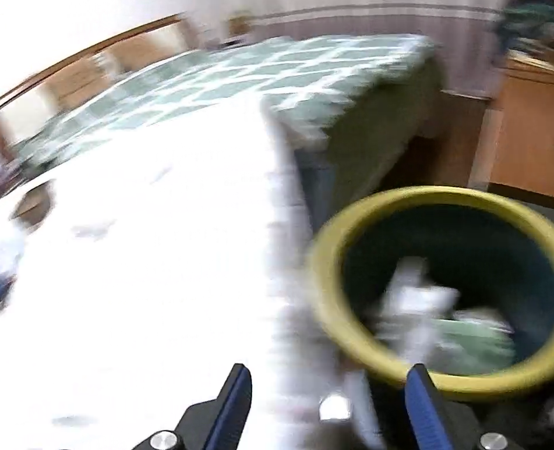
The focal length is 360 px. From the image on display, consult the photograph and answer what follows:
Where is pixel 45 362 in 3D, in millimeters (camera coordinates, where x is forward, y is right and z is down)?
(211, -177, 91)

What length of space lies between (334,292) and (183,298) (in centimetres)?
11.2

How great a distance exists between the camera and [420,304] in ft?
1.11

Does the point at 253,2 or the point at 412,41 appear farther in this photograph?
the point at 253,2

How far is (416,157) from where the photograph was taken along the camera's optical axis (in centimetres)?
190.2

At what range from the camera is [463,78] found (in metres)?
2.43

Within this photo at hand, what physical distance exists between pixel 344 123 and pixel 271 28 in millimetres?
2662

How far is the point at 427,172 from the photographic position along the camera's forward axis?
5.759 feet

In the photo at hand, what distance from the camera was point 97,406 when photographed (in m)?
0.17

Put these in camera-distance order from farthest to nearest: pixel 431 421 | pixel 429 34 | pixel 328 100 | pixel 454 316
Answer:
pixel 429 34 → pixel 328 100 → pixel 454 316 → pixel 431 421

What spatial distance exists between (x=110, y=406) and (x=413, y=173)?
1.84 meters

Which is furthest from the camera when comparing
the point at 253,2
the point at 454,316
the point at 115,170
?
the point at 253,2

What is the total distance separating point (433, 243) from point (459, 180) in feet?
4.96

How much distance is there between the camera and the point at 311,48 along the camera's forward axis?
1.90 m

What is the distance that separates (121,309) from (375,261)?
0.25 metres

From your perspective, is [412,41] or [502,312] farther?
[412,41]

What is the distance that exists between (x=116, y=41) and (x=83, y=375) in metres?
2.99

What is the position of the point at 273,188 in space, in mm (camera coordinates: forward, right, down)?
(322, -3, -33)

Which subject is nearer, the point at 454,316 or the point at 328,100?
the point at 454,316

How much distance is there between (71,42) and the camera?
2144mm

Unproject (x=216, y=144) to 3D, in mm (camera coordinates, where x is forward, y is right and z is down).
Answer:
(416, -73, -97)

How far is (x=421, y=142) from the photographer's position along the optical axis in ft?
6.70

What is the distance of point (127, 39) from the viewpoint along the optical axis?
2.43 metres
